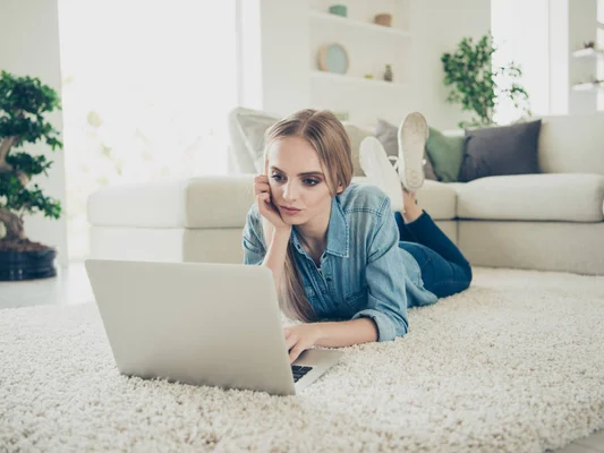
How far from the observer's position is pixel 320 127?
1.29 metres

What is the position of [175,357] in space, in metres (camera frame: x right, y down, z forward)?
(-0.24, 0.24, 1.08)

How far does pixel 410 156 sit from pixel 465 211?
1.10m

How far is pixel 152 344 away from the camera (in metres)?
1.09

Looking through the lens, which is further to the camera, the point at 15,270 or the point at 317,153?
the point at 15,270

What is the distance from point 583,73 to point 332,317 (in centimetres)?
675

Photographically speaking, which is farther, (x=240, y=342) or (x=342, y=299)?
(x=342, y=299)

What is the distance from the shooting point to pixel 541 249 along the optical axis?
2944 millimetres

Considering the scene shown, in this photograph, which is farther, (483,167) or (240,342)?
(483,167)

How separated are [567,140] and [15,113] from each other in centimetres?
321

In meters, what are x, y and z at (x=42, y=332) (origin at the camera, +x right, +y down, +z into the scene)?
(-0.74, 0.30, 1.65)

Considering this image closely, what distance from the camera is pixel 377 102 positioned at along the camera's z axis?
222 inches

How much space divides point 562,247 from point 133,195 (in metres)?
2.14

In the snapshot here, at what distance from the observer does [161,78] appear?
4581 millimetres

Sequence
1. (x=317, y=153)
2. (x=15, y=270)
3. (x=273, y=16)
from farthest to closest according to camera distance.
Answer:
1. (x=273, y=16)
2. (x=15, y=270)
3. (x=317, y=153)

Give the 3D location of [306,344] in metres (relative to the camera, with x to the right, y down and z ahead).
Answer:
(0.01, 0.24, 1.17)

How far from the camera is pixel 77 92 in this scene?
4274mm

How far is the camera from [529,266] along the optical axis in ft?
9.80

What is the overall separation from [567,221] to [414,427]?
7.70 feet

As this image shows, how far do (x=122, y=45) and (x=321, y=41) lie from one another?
1.75 meters

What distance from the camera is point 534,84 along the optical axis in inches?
283

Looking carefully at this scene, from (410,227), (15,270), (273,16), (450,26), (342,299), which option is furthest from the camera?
(450,26)

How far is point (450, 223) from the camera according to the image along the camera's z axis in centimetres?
327
